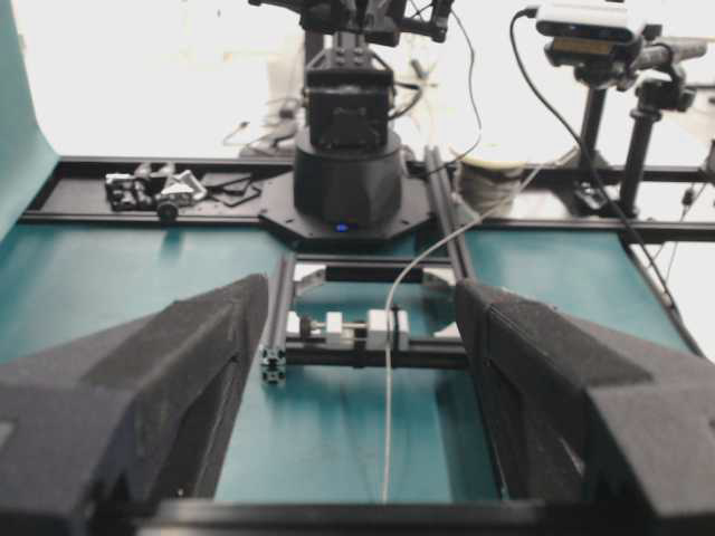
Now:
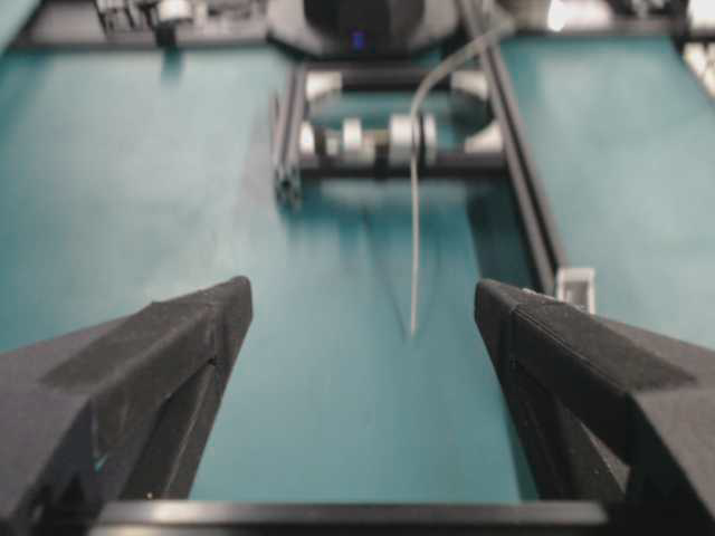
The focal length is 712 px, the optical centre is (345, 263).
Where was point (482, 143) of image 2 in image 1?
[448, 330]
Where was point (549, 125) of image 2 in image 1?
hidden
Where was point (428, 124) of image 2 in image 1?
[401, 315]
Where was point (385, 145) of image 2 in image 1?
[364, 329]
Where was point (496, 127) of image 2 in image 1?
hidden
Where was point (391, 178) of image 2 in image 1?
[368, 365]
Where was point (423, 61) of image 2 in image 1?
[399, 252]
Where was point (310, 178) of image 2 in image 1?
[294, 362]
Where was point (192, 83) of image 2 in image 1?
[189, 259]
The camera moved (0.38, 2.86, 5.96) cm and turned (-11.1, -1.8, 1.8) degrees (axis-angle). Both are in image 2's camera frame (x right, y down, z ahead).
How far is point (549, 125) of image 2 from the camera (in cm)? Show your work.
Same point in image 1: hidden, so can't triangulate
Depth by eye ≈ 60.4 cm
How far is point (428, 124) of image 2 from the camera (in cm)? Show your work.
Same point in image 1: (401, 315)
Lens distortion: small
Corrected for the turn = (401, 315) rotated by (11.1, 1.8, -1.8) degrees = (423, 174)
Shift in y = 174 - 124 = 50 px
Pixels from centre = 174 - 263 = -89 px
Depth = (focal length * move down - pixels from centre * move ahead) / shift = (712 * 2.86 - (-89) * 5.96) / 50 = (2036.32 - (-530.44)) / 50 = 2566.76 / 50 = 51.3 cm
